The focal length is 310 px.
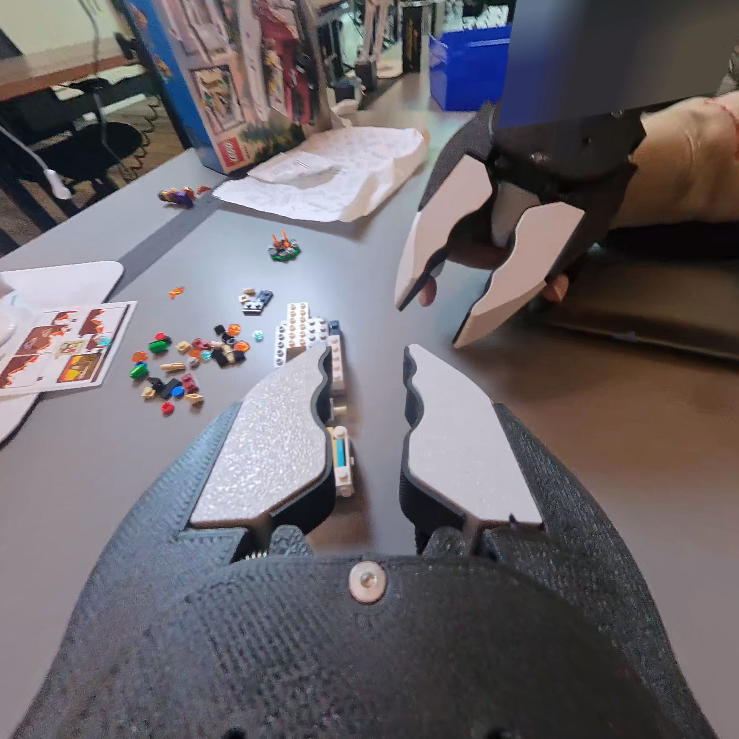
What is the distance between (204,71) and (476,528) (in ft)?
1.852

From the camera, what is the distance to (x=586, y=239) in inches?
6.29

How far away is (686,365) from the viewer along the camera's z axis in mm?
209

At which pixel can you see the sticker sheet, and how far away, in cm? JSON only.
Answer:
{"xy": [64, 346], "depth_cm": 25.6}

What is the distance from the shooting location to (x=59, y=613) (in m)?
0.149

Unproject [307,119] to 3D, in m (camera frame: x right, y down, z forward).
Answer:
(-0.101, -0.407, 0.504)

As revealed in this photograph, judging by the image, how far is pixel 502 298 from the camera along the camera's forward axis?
0.165 metres

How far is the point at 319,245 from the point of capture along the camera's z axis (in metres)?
0.330

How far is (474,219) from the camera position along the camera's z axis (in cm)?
17.9

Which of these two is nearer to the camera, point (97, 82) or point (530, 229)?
point (530, 229)

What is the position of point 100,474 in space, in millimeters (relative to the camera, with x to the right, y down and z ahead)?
(-166, 65, 191)

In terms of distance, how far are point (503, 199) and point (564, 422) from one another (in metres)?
0.143

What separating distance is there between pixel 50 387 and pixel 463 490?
0.306m

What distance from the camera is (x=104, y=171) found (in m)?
1.648

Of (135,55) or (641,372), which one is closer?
(641,372)

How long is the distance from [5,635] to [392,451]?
20.4 cm

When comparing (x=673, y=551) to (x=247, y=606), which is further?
(x=673, y=551)

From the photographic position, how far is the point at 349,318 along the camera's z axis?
0.260 m

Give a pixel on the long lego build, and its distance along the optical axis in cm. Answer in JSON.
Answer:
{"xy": [298, 327], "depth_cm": 23.9}
